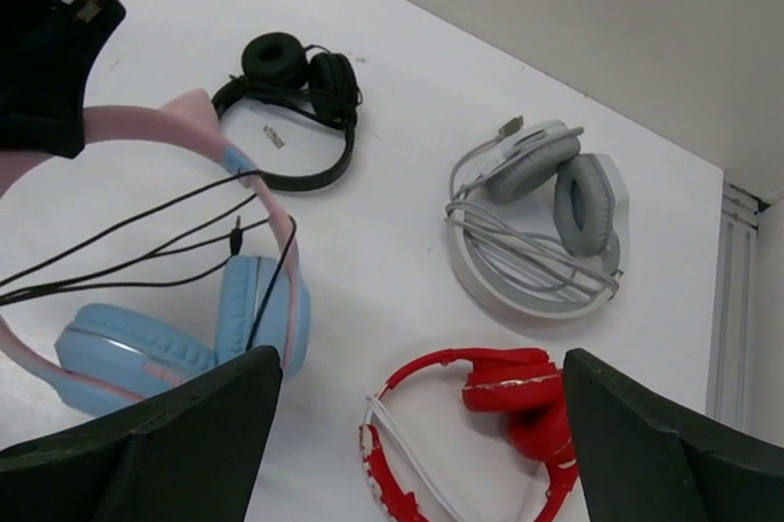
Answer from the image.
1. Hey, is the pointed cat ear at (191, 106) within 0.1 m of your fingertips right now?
no
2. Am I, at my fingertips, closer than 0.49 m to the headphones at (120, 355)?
yes
